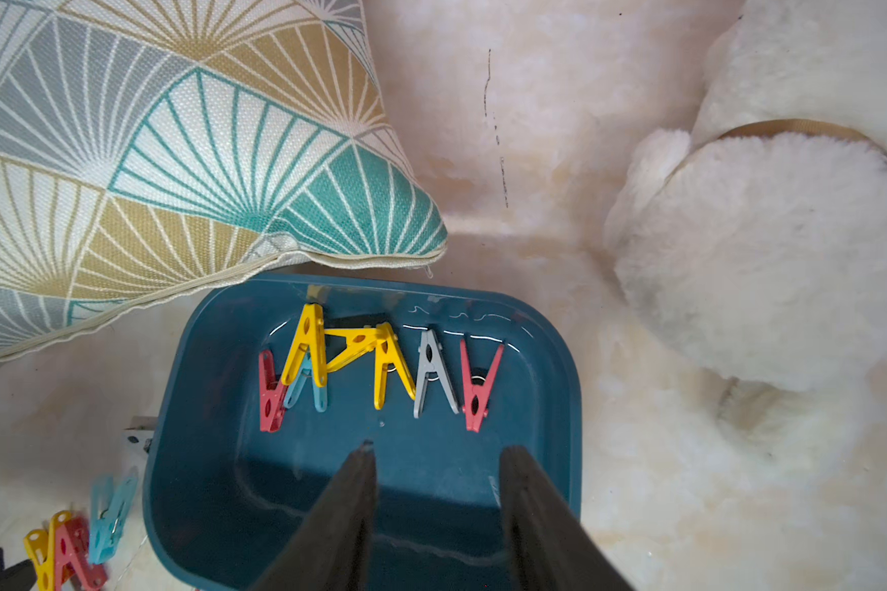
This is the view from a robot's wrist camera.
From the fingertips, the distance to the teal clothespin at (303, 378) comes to 197 mm.
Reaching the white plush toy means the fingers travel 136 mm right, 44 mm up and 76 mm forward.
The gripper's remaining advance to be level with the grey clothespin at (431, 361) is 131 mm.
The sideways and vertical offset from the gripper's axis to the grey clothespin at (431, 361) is 3 mm left and 67 mm down.
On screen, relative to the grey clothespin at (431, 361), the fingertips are lower.
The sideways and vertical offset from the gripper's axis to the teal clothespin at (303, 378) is 102 mm left and 92 mm down.
